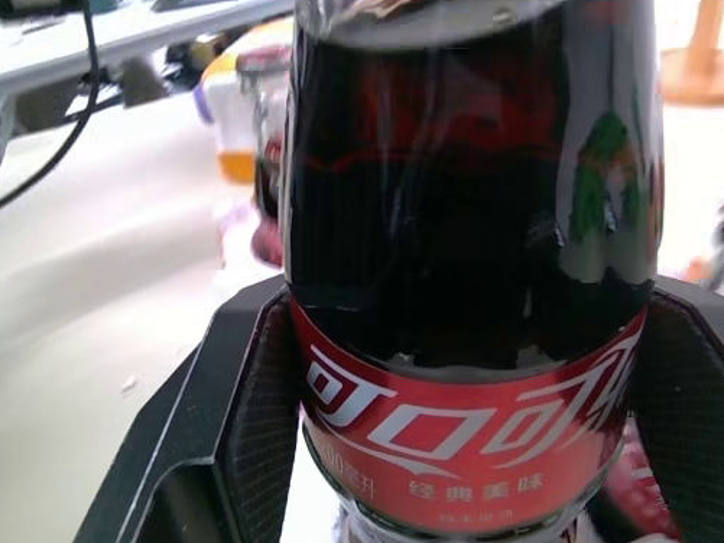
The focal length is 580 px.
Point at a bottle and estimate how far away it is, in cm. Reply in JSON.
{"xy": [466, 429], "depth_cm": 6.5}
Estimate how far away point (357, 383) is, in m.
0.067
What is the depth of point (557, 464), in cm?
7.0
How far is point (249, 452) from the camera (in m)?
0.063
